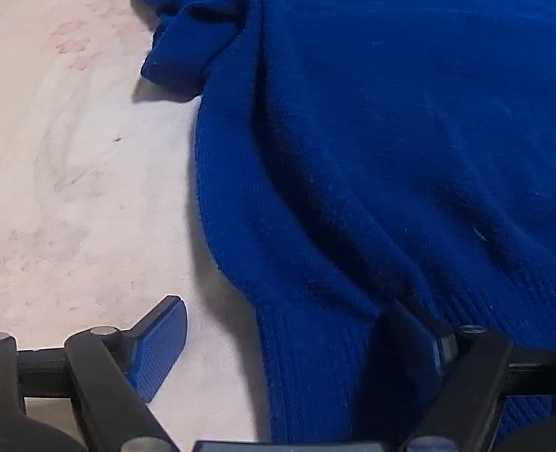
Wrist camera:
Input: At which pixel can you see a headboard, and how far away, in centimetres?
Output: Not in view.
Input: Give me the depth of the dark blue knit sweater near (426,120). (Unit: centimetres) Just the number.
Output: 20.6
